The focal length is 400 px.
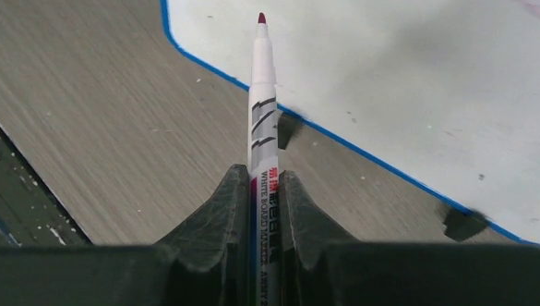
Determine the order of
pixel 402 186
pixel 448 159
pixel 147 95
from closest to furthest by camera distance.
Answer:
pixel 448 159
pixel 402 186
pixel 147 95

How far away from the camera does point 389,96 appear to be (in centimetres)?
22.1

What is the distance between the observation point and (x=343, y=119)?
0.851 feet

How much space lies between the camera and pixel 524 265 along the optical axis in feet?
0.113

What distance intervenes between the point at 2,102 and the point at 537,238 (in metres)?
0.434

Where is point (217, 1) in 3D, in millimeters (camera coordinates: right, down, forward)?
(-30, -88, 227)

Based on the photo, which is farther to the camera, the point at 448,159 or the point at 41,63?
the point at 41,63

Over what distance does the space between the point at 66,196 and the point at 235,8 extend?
0.243 metres

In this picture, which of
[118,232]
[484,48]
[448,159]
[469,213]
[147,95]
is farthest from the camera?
[118,232]

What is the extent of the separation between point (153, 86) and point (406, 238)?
234 mm

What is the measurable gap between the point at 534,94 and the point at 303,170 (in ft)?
0.567

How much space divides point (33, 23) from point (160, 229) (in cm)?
20.6

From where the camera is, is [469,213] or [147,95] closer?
[469,213]

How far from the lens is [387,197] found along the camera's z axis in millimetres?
306

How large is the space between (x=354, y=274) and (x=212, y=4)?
222 millimetres

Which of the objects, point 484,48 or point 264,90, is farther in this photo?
point 484,48

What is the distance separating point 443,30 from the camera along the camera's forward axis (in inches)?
6.66

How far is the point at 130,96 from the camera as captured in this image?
12.97 inches

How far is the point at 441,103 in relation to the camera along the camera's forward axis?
0.205 meters

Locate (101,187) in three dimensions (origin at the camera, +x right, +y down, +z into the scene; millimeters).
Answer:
(-147, 29, 351)

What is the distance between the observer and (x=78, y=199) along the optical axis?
35.7 centimetres

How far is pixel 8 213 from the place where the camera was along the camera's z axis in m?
0.372

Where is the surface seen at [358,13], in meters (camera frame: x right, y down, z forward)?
(0.042, -0.066, 0.184)
